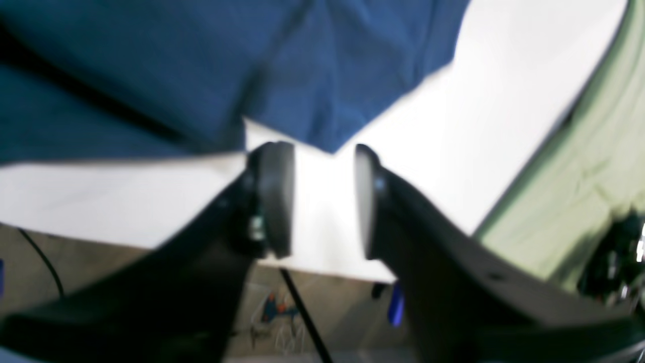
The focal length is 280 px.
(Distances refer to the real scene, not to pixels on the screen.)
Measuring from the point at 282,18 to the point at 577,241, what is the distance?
595mm

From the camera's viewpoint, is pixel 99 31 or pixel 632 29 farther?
pixel 632 29

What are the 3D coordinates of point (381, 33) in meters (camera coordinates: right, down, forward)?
(0.033, -0.083, 0.154)

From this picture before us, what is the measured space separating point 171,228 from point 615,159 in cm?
54.9

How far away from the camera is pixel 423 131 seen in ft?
0.673

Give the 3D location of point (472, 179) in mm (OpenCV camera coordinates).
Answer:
(142, -2, 262)

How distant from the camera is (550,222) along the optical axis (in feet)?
1.271

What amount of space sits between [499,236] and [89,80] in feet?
1.278

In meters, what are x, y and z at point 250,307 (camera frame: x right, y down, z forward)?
(-0.336, 0.579, 1.274)

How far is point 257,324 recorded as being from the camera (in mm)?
1338

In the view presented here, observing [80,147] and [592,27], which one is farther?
[592,27]

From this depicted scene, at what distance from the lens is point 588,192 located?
1.296 ft

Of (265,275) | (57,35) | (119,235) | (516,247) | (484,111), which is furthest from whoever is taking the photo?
(265,275)

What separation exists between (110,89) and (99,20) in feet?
0.085

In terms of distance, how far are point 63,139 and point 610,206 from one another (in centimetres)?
69.5

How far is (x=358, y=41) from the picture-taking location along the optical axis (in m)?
0.152

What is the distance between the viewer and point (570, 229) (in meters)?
0.431

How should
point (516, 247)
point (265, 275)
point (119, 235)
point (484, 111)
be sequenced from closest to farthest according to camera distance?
point (119, 235)
point (484, 111)
point (516, 247)
point (265, 275)

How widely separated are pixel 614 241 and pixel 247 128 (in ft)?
2.242

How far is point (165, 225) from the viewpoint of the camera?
0.497 ft

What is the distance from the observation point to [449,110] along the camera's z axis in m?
0.207

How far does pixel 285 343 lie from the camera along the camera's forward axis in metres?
1.497
